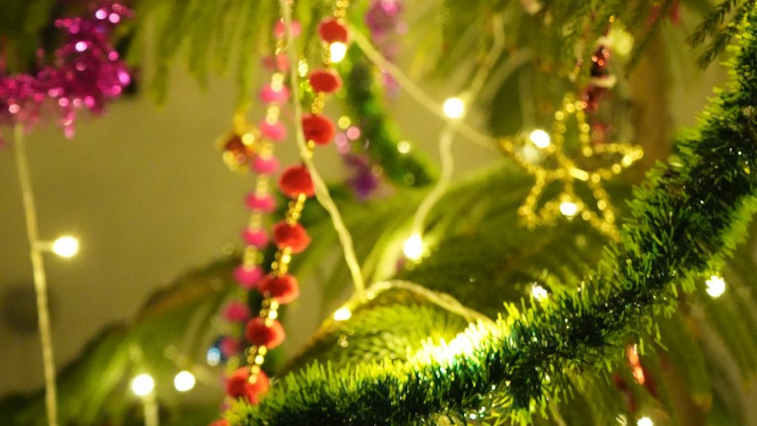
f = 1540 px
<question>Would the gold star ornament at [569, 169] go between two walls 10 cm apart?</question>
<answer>Yes</answer>
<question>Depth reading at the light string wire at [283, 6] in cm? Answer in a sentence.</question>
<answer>That's 56.5 cm.</answer>
